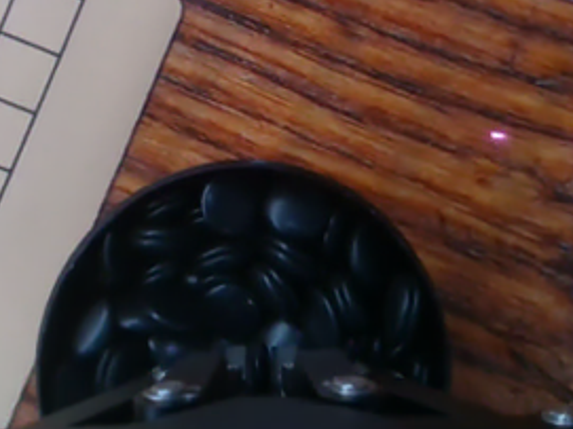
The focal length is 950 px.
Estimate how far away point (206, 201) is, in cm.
30.1
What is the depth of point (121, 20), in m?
0.347
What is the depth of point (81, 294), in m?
0.299
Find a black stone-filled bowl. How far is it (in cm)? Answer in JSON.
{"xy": [244, 256], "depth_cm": 30.4}
